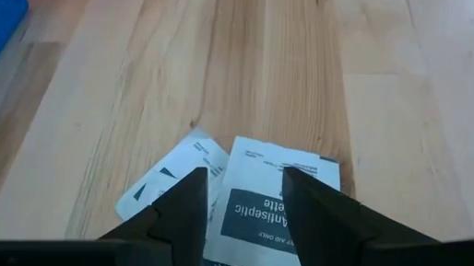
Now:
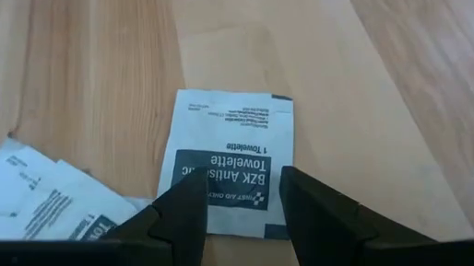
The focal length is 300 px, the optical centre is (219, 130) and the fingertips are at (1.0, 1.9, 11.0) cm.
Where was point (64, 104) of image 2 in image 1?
[238, 109]
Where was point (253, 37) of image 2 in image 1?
[414, 87]
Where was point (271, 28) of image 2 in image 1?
[434, 84]
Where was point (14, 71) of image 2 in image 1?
[198, 71]
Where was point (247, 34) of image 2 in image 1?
[408, 84]
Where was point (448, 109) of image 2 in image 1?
out of view
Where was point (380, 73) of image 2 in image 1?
out of view
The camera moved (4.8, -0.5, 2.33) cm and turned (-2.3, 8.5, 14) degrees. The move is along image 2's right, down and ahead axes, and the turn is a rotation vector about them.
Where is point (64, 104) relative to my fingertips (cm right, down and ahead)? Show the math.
Same point in image 1: (238, 109)
Lens distortion: small
Without the rotation = (238, 109) rotated by (2.3, -8.5, -14) degrees = (187, 98)
Parallax in x = 187 - 64 = 123 px
Pixels from centre = 187 - 219 = -32 px
Depth = (focal length × move right - pixels from centre × move ahead) / parallax = (300 × 4.8 - (-32) × 2.33) / 123 = (1440 - (-74.56)) / 123 = 1514.56 / 123 = 12.3 cm
Right of the camera = (x - centre x) × depth / focal length = (64 - 219) × 12.3 / 300 = -6.4 cm
Down from the camera = (y - centre y) × depth / focal length = (104 - 130) × 12.3 / 300 = -1.1 cm
Offset = (right, down, depth) - fingertips = (-6.4, -1.1, 12.3) - (1.0, 1.9, 11.0) = (-7.4, -3.0, 1.3) cm
Between the fingers? no
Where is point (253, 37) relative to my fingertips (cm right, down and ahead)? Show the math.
Same point in image 1: (414, 87)
Lens distortion: small
Without the rotation = (414, 87) rotated by (2.3, -8.5, -14) degrees = (342, 41)
Parallax in x = 342 - 253 = 89 px
Pixels from centre = 342 - 219 = 123 px
Depth = (focal length × move right - pixels from centre × move ahead) / parallax = (300 × 4.8 - 123 × 2.33) / 89 = (1440 - 286.59) / 89 = 1153.41 / 89 = 13.0 cm
Right of the camera = (x - centre x) × depth / focal length = (253 - 219) × 13.0 / 300 = 1.5 cm
Down from the camera = (y - centre y) × depth / focal length = (37 - 130) × 13.0 / 300 = -4.0 cm
Offset = (right, down, depth) - fingertips = (1.5, -4.0, 13.0) - (1.0, 1.9, 11.0) = (0.5, -5.9, 2.0) cm
Between the fingers? no
